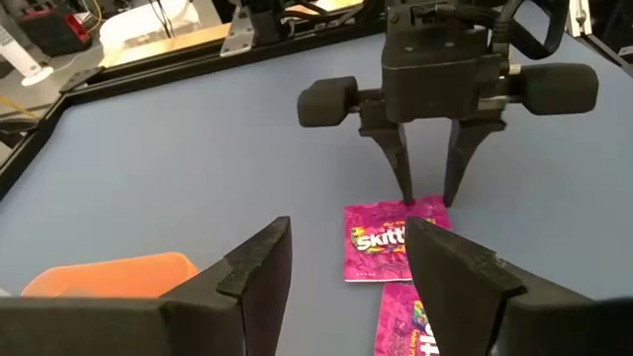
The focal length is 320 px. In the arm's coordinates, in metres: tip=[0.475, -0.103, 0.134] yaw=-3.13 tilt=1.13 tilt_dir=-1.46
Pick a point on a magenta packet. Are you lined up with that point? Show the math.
Magenta packet: pixel (377, 263)
Going straight down, the gripper lands at: (378, 353)
Error right in the image ~ 0.007 m
Error up in the image ~ 0.060 m
Image right, in the arm's axes = (cos(yaw), sin(yaw)) = (cos(-3.13), sin(-3.13)) = (-1.000, -0.012)
Image up, in the arm's axes = (-sin(yaw), cos(yaw)) = (0.012, -1.000)
Move = error right * image right + error up * image up = 0.007 * (-1.000, -0.012) + 0.060 * (0.012, -1.000) = (-0.006, -0.060) m
Target = tip + move = (0.475, -0.103) + (-0.006, -0.060) = (0.469, -0.163) m
Distance to move = sqrt((-0.006)**2 + (-0.060)**2) = 0.060 m
Lined up (within 0.02 m)? 0.060 >= 0.02, so no
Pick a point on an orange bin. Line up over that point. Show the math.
Orange bin: pixel (143, 276)
Going straight down, the gripper lands at: (378, 353)
Error right in the image ~ -0.152 m
Error up in the image ~ 0.043 m
Image right, in the arm's axes = (cos(yaw), sin(yaw)) = (cos(-3.13), sin(-3.13)) = (-1.000, -0.012)
Image up, in the arm's axes = (-sin(yaw), cos(yaw)) = (0.012, -1.000)
Move = error right * image right + error up * image up = -0.152 * (-1.000, -0.012) + 0.043 * (0.012, -1.000) = (0.153, -0.041) m
Target = tip + move = (0.475, -0.103) + (0.153, -0.041) = (0.628, -0.144) m
Distance to move = sqrt(0.153**2 + (-0.041)**2) = 0.158 m
Lined up already (within 0.02 m)? 0.158 >= 0.02, so no
